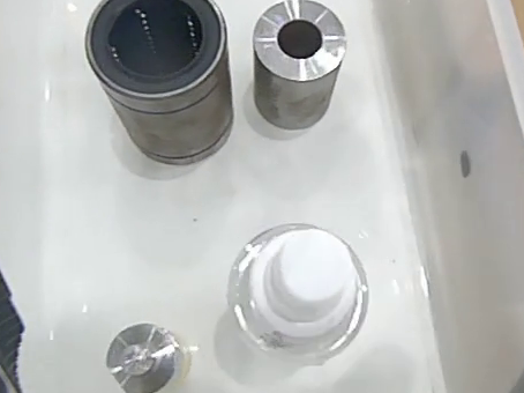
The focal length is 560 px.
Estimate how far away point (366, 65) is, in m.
0.280
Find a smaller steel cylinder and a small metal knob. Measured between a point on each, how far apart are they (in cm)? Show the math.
Smaller steel cylinder: at (297, 64), depth ≈ 22.0 cm
Small metal knob: at (144, 356), depth ≈ 19.1 cm
Difference across the image ≈ 12.0 cm
Depth difference = 22.0 - 19.1 = 2.9 cm
Total distance = sqrt(difference across the image^2 + depth difference^2) = sqrt(12.0^2 + 2.9^2) = 12.3 cm
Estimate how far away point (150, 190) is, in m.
0.257
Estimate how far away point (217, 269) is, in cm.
24.9
